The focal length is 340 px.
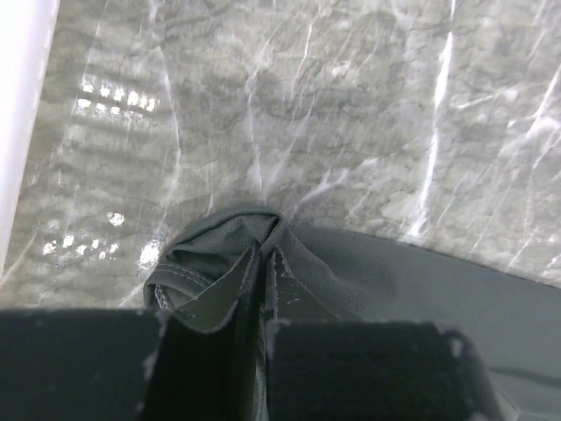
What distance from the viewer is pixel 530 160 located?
0.592 feet

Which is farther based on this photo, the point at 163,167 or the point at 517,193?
the point at 517,193

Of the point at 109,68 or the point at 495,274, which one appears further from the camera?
the point at 495,274

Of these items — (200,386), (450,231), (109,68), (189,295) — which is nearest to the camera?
(200,386)

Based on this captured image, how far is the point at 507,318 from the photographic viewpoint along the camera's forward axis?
0.672 ft

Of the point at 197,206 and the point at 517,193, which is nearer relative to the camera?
the point at 197,206

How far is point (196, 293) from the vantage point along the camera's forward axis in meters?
0.16

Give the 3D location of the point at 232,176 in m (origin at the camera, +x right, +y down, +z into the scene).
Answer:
(-0.021, -0.016, 0.155)

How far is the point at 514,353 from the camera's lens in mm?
216

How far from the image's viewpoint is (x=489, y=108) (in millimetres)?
169

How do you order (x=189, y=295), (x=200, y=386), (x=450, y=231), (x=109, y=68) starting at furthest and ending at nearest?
(x=450, y=231) > (x=189, y=295) > (x=109, y=68) > (x=200, y=386)

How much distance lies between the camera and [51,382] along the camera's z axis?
30mm

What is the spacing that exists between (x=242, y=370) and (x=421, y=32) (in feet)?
0.52

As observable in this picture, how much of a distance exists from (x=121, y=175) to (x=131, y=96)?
0.03 metres

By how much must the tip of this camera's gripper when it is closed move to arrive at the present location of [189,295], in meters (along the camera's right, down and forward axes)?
(-0.036, 0.021, 0.010)

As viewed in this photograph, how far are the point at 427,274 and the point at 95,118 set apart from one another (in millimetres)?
178

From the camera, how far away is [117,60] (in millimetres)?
136

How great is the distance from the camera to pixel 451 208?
0.18 metres

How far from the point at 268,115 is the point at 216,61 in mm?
31

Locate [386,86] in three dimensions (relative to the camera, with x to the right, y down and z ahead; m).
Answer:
(0.049, -0.058, 0.158)

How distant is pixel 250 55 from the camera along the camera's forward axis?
0.14m

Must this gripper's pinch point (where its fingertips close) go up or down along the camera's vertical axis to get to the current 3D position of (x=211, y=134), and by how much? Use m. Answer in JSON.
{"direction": "up", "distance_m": 0.052}

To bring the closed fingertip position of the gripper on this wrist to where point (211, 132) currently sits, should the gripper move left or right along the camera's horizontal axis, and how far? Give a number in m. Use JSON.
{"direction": "left", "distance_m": 0.024}

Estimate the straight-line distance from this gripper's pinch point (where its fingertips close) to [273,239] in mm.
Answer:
11

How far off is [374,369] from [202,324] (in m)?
0.05

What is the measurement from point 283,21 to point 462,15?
0.275ft

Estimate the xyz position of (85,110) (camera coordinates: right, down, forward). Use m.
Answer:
(-0.079, -0.042, 0.139)
